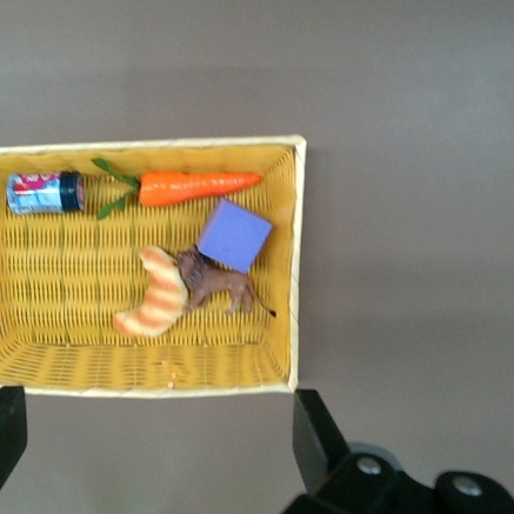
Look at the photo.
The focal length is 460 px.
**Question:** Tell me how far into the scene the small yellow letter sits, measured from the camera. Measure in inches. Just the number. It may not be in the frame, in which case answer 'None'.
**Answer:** None

